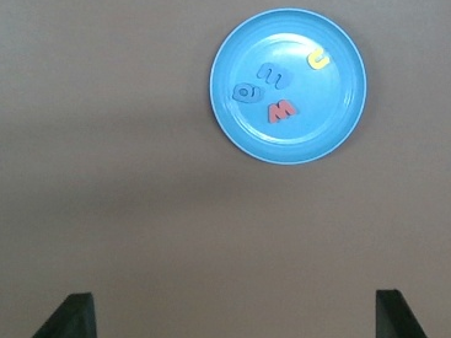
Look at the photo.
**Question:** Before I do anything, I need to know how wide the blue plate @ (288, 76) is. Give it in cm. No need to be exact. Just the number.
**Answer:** 20

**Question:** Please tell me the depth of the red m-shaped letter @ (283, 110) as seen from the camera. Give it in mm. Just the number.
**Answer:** 620

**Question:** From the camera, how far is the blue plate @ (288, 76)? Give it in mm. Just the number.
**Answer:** 613

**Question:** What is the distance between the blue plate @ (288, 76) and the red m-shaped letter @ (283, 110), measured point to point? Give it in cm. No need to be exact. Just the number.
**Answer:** 4

